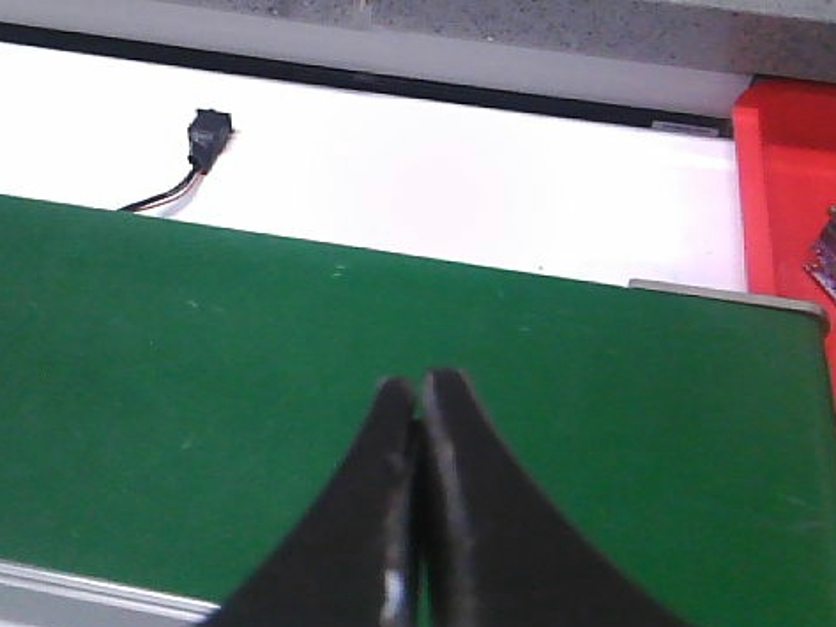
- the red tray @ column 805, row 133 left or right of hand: right
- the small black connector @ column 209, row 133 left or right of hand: left
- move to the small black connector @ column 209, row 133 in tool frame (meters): left 0.12, then down 0.06, then forward 0.38
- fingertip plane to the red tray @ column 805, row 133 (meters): 0.38
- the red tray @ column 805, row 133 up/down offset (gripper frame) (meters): down 0.06
